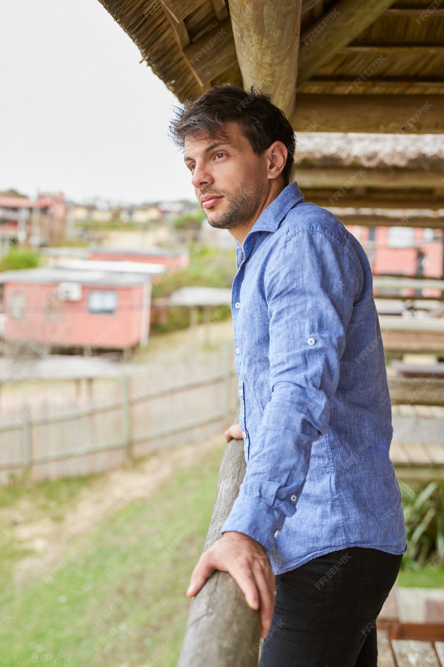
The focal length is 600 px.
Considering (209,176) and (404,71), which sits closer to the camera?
(209,176)

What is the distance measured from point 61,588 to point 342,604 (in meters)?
8.29

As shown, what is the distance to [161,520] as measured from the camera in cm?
1008

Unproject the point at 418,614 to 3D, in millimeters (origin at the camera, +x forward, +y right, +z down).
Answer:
(4244, 1372, 1954)

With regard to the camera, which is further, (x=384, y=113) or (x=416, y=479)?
(x=416, y=479)

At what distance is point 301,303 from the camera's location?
3.68 feet

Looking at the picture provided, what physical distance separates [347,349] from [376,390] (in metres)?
0.12

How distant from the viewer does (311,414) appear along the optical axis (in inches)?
41.5

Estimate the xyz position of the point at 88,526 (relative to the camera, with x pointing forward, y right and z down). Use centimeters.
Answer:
(1040, -231, 333)

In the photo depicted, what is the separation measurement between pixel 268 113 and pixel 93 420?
34.3 ft

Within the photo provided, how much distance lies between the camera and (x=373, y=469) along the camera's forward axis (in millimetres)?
1289

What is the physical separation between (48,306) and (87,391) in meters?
9.33

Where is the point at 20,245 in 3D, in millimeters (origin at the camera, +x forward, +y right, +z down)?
(33628, -11403, -4986)

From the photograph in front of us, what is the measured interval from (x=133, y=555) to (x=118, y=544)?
587 millimetres

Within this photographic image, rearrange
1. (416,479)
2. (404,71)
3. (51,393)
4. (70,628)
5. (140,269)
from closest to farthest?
(404,71)
(416,479)
(70,628)
(51,393)
(140,269)

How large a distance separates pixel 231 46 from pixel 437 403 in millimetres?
3422

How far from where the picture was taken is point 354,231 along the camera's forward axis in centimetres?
2324

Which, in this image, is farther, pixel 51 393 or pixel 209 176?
pixel 51 393

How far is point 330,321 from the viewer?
110 cm

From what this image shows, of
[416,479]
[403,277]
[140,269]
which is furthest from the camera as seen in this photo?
[140,269]

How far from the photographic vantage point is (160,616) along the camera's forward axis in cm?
762

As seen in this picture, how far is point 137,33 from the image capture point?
189 centimetres

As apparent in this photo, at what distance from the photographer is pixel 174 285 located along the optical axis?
29.1 meters
